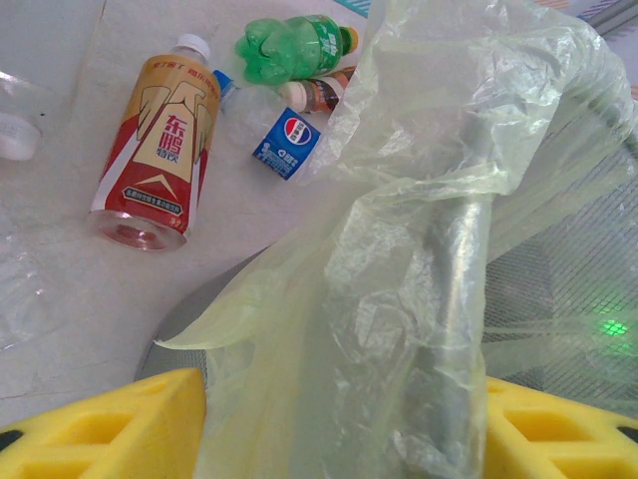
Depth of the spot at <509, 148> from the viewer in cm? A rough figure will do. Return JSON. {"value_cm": 8}
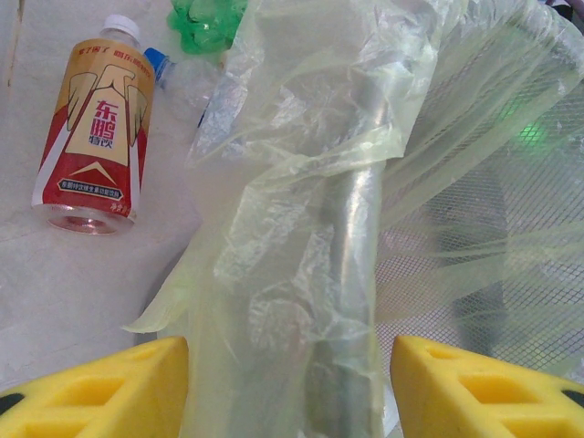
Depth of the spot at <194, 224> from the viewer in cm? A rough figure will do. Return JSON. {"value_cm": 34}
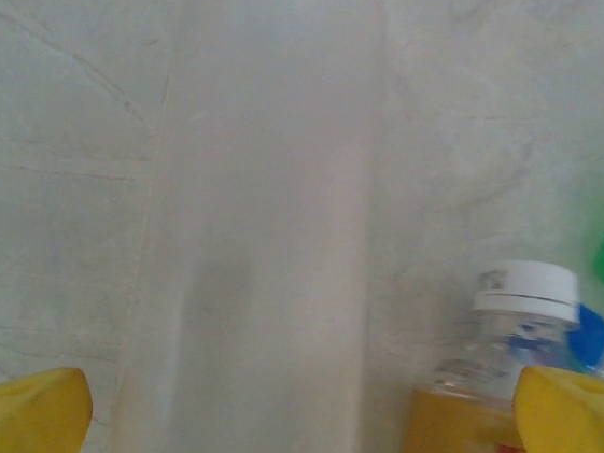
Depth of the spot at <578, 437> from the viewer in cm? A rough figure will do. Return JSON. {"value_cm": 7}
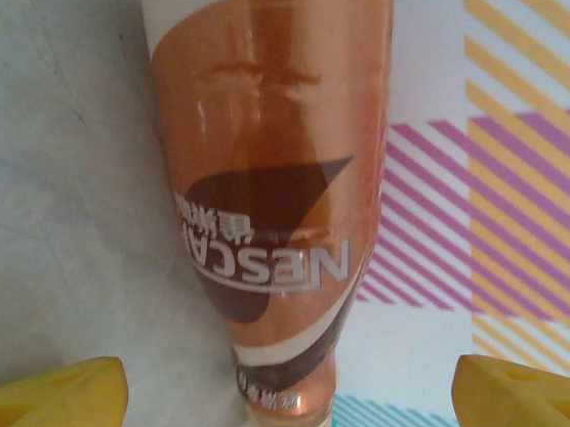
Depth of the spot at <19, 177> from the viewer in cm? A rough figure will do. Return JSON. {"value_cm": 8}
